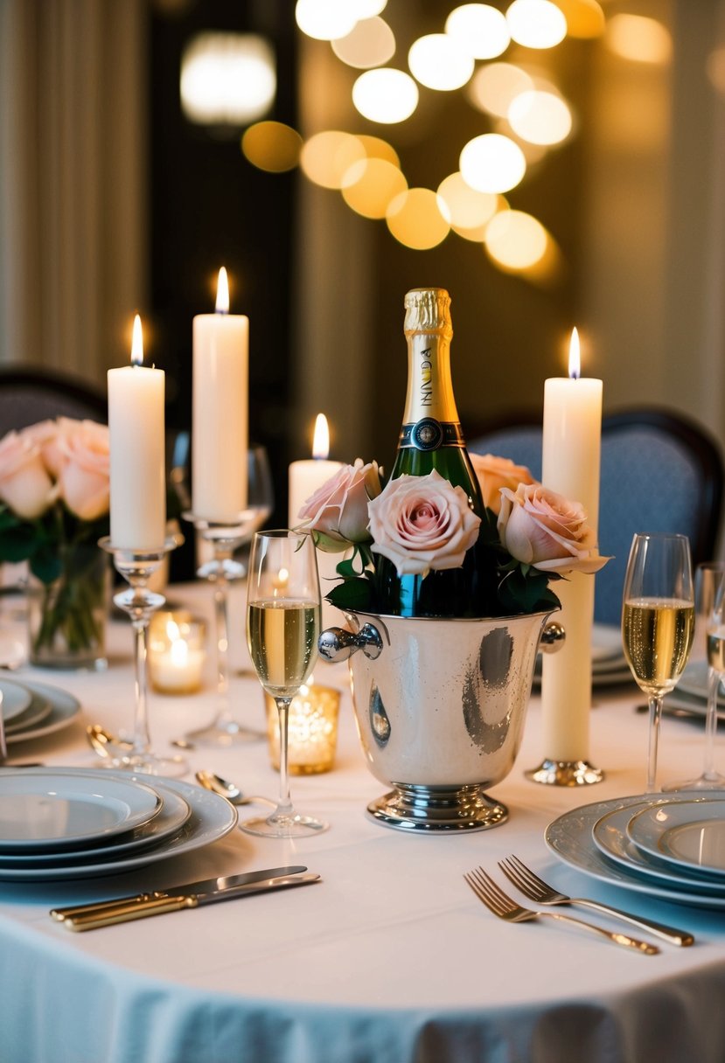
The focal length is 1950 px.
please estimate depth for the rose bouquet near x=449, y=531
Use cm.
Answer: 131.4 cm
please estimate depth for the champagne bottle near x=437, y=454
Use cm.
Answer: 142.5 cm
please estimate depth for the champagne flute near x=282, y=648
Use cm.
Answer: 136.0 cm
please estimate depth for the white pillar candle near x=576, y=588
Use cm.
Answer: 152.5 cm
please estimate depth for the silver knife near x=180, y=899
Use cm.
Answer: 123.0 cm
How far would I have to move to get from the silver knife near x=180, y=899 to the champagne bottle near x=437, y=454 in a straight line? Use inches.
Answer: 15.2 in
